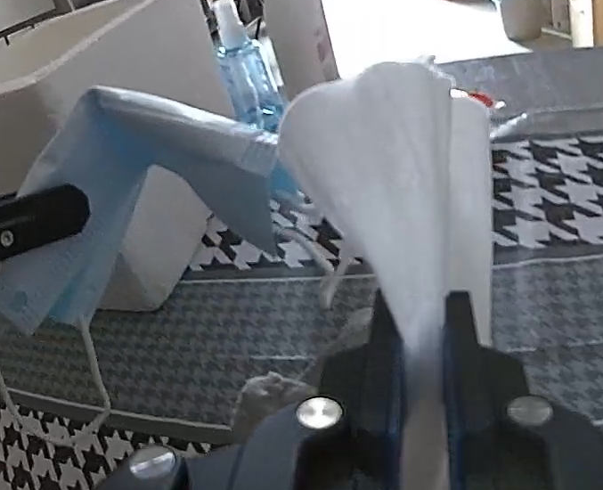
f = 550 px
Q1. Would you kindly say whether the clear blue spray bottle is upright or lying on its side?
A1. The spray bottle is standing roughly upright.

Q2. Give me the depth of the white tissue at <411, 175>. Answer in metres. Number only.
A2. 0.129

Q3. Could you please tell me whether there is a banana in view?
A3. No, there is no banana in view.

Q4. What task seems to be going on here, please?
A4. The gripper seems to be picking up a piece of soft white material, perhaps to tidy the table.

